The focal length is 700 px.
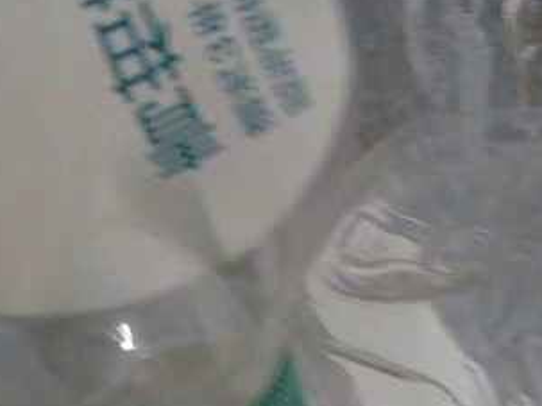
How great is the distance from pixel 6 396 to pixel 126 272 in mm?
15

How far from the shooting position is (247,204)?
2.53 inches

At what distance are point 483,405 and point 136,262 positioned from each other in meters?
0.148

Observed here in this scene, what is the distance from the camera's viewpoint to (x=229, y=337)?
0.071 m

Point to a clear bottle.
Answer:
[65,115]

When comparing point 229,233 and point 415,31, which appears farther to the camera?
point 415,31

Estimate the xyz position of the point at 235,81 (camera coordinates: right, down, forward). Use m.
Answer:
(-0.003, -0.011, 0.063)

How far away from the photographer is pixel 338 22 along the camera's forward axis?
0.228ft

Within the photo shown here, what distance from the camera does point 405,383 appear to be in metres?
0.162

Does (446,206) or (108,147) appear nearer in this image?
(108,147)

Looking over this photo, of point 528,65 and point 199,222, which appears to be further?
point 528,65

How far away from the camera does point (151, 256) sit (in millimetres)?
59

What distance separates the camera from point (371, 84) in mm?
147

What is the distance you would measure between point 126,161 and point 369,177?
9.7cm

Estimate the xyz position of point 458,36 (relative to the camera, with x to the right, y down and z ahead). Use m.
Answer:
(0.040, -0.036, 0.162)

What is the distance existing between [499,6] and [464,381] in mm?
89

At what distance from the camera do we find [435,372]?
0.169m

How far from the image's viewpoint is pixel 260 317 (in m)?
0.074
